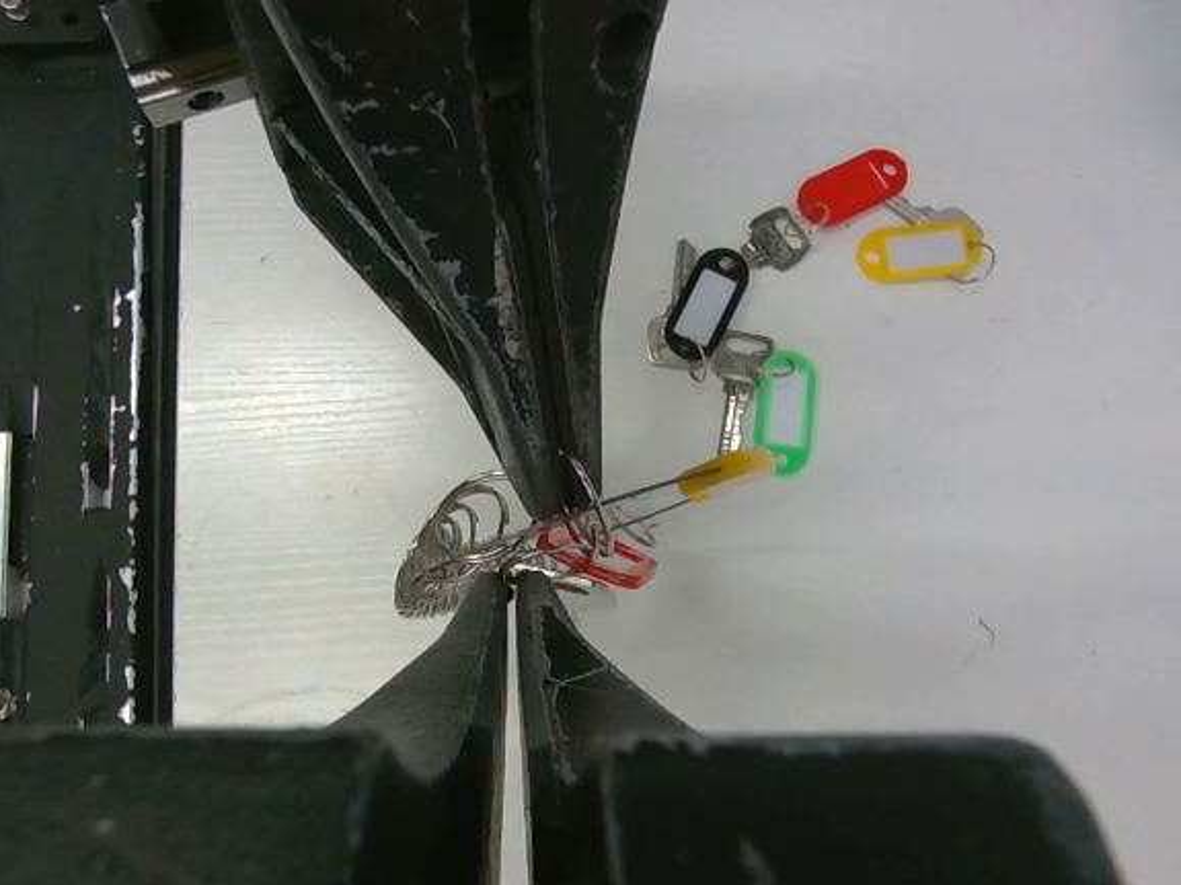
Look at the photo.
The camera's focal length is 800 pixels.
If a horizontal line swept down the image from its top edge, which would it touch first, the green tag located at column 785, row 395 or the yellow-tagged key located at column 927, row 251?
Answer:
the yellow-tagged key
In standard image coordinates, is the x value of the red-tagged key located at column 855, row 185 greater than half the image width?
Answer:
yes
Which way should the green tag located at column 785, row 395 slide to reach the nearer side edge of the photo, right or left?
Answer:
right
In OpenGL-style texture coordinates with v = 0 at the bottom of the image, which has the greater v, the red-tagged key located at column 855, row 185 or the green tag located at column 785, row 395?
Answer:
the red-tagged key
